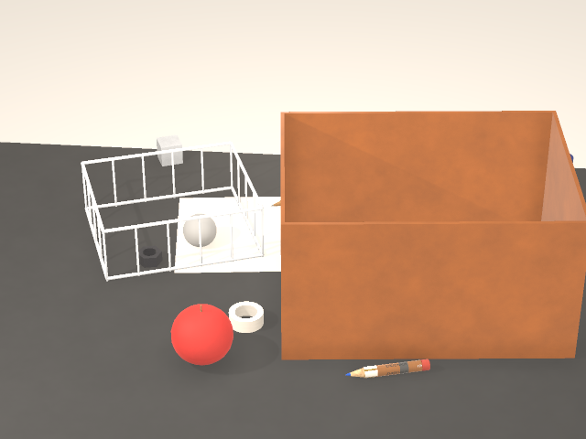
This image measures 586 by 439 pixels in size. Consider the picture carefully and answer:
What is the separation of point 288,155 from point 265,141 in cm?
158.9

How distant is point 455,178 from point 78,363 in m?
0.624

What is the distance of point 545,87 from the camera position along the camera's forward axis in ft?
13.265

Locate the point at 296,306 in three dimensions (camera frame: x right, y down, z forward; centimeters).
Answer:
(0.4, 11.6, 200.0)

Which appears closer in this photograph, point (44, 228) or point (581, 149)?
point (44, 228)

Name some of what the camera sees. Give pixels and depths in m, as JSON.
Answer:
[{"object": "cube", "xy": [169, 145], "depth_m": 2.468}, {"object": "marker", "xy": [392, 369], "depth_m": 2.013}]

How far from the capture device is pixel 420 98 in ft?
13.095

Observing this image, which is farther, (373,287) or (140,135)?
(140,135)

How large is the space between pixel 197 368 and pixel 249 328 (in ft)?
0.344

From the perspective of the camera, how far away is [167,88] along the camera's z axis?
4040 mm

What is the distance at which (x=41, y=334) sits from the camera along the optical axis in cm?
209.8

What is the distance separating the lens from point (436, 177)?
223.8cm

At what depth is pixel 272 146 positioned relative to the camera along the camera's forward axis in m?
3.777

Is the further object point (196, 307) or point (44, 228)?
point (44, 228)

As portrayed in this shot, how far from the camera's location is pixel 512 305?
2.001 meters

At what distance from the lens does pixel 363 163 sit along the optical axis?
2.223 m

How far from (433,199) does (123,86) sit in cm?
193.9

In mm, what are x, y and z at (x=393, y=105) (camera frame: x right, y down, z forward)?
(264, -300, 3957)
